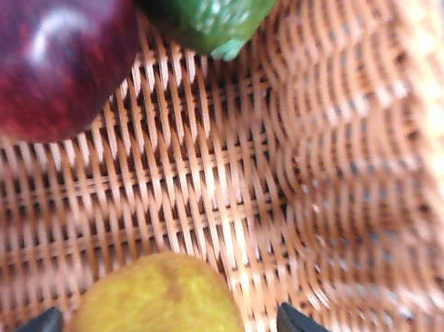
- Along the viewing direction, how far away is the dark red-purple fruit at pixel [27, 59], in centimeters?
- 10.4 centimeters
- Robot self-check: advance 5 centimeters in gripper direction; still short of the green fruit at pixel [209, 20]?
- Nope
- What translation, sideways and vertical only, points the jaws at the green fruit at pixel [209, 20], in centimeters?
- Right: 1.0 centimeters, up: 8.2 centimeters
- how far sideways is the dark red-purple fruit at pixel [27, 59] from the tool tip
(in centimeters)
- Left: 3.7 centimeters
